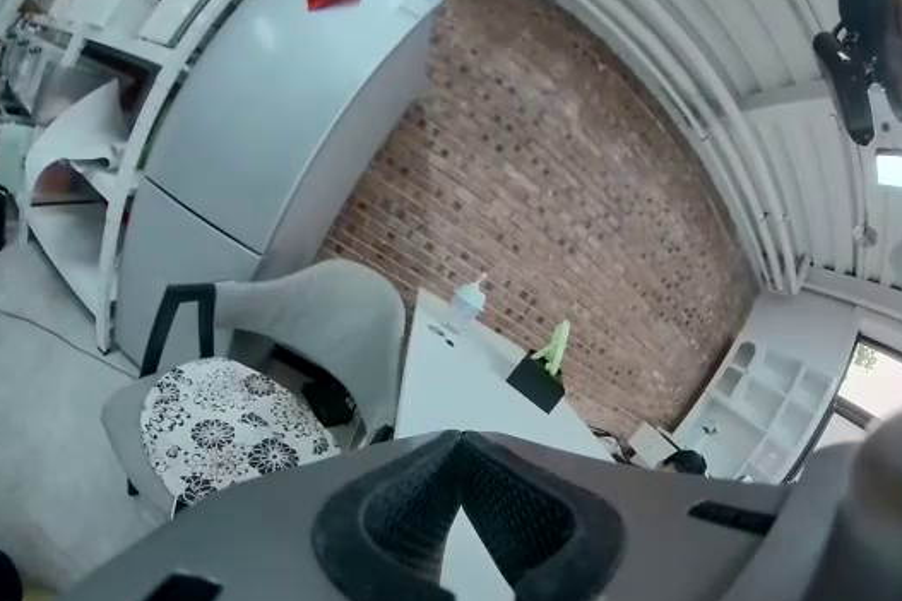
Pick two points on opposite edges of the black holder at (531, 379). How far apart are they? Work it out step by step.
Physical span ≈ 13.9 cm
Opposite edges: (519, 365), (560, 399)
Apparent span = √((560 - 519)² + (399 - 365)²) = 53 px
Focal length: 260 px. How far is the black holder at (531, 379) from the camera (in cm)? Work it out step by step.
Depth = focal length · physical span / apparent span = 260 · 13.9 / 53 = 68.2 cm
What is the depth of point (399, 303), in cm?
61.7
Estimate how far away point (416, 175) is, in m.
1.11
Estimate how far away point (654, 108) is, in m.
1.16
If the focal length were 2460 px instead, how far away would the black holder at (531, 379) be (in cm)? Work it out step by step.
Depth = focal length · physical span / apparent span = 2460 · 13.9 / 53 = 645.2 cm
